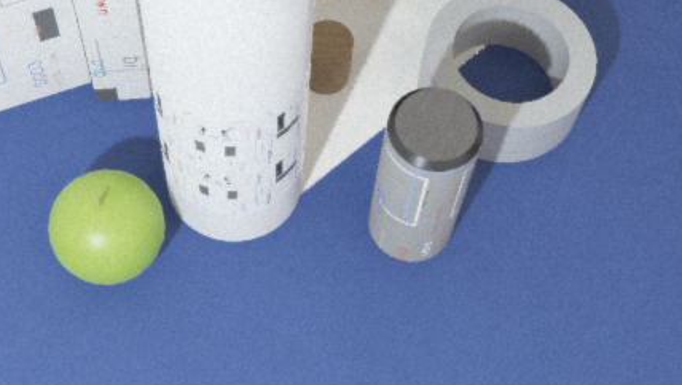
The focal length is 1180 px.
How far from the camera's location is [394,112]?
65.0cm

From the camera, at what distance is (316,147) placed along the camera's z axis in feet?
2.576

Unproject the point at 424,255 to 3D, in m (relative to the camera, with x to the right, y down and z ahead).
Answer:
(0.052, 0.039, 0.744)

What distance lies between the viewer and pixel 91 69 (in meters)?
0.753

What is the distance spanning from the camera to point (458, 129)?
64.6 centimetres

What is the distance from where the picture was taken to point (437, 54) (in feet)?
2.513

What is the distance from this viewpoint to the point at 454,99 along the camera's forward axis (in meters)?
0.654

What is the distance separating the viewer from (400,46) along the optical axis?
32.45 inches

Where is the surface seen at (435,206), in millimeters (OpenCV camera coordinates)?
(54, 8, 678)

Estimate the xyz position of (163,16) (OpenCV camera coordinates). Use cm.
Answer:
(-8.3, -8.2, 54.6)

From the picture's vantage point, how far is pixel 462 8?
783 millimetres

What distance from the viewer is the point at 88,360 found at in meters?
0.714
